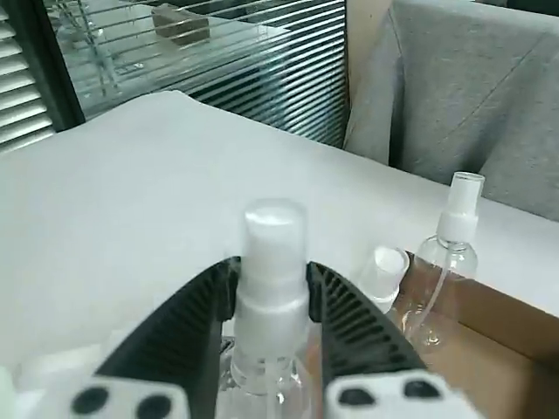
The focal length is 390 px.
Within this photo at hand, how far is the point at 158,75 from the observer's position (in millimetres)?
713

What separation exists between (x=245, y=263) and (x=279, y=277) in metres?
0.012

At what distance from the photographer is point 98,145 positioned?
1.866 ft

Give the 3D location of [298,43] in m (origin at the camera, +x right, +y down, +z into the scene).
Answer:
(0.028, -0.404, 0.959)

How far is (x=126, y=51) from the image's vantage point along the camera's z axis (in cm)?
65.2

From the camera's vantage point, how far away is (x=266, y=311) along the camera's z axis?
0.405 ft

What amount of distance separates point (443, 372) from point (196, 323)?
25.6cm

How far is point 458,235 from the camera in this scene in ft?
0.795

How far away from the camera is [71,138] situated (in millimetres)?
587

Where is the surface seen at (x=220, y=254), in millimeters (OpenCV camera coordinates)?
(-67, 45, 397)

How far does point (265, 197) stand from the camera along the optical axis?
0.466m

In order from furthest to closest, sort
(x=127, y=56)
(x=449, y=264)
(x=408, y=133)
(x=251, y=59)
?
1. (x=251, y=59)
2. (x=127, y=56)
3. (x=408, y=133)
4. (x=449, y=264)

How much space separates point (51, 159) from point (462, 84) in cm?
52.5

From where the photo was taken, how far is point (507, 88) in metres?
0.376

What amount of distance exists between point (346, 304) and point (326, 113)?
1.088 m

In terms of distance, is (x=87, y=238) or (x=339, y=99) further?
(x=339, y=99)

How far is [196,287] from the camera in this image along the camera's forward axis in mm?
112

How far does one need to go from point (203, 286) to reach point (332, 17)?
3.460ft

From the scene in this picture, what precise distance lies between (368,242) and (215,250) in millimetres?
156

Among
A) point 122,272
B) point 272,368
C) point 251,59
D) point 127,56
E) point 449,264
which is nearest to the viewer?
point 272,368

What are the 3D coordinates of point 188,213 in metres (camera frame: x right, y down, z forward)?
(-0.112, 0.004, 0.448)

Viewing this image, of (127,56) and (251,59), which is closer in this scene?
(127,56)

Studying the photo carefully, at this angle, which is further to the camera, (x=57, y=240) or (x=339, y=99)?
(x=339, y=99)
